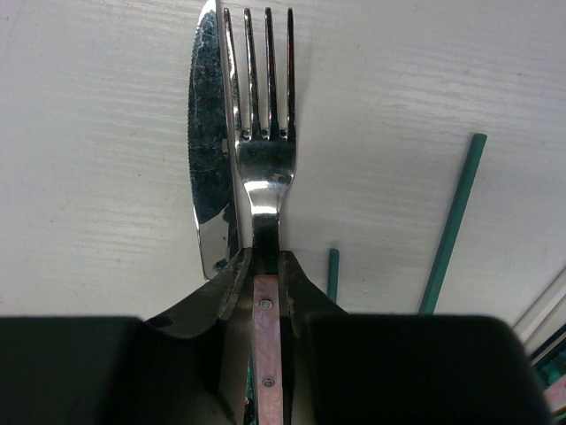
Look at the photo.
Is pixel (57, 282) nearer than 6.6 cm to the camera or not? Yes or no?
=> No.
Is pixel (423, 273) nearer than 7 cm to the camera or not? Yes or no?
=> No.
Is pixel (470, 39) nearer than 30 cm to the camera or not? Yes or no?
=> Yes.
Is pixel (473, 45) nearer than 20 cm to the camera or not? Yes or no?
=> Yes.
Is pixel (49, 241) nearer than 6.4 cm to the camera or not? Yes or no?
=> No.
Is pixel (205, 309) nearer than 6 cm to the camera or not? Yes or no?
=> No.
